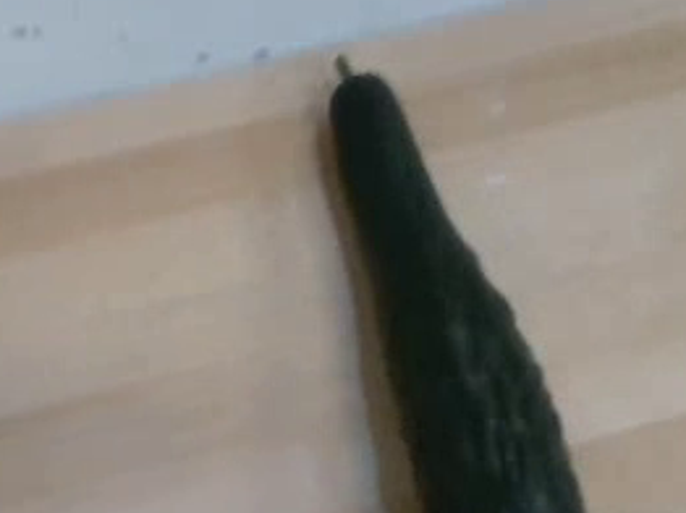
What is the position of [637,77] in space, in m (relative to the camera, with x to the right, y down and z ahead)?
(0.085, -0.052, 0.472)

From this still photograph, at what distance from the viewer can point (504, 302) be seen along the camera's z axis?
0.401 metres

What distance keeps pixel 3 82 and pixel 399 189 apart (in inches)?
5.05

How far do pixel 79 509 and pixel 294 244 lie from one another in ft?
0.316

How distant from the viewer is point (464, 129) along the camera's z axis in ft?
1.499

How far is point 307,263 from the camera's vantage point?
42.6cm

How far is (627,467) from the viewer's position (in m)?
0.400

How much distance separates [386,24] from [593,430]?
151 millimetres

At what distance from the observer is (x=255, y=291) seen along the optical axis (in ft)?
1.377

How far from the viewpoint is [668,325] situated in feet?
1.392

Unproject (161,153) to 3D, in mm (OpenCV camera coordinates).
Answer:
(-51, -29, 444)

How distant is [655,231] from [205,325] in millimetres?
126

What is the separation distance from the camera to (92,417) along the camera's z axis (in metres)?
0.394

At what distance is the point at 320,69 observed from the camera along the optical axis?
467mm

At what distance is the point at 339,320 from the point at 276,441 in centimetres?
4.0

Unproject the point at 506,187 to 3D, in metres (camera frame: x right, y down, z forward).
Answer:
(0.045, -0.019, 0.446)

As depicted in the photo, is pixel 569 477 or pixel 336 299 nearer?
pixel 569 477

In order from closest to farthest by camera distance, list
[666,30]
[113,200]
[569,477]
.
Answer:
1. [569,477]
2. [113,200]
3. [666,30]

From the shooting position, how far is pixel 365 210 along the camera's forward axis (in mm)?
423

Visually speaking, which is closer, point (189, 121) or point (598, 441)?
point (598, 441)

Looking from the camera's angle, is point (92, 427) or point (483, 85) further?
point (483, 85)

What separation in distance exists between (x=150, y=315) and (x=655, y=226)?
0.140 meters

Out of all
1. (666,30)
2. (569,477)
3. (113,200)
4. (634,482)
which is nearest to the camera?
(569,477)
